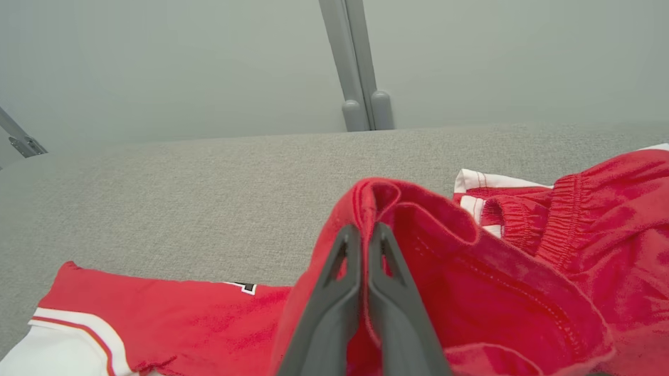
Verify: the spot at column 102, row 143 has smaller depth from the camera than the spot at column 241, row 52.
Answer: No
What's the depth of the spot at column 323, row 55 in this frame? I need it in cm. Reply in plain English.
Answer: Close to 65.1 cm.
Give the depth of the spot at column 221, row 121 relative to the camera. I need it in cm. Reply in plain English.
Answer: The camera is 80.8 cm from the spot at column 221, row 121.
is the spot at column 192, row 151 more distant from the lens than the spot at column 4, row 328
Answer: Yes
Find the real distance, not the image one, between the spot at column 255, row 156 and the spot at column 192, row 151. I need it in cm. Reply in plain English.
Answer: 10.5 cm
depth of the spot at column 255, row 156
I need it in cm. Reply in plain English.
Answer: It's 42.5 cm away.
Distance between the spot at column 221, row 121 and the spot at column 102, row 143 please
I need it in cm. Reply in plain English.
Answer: ~39.0 cm
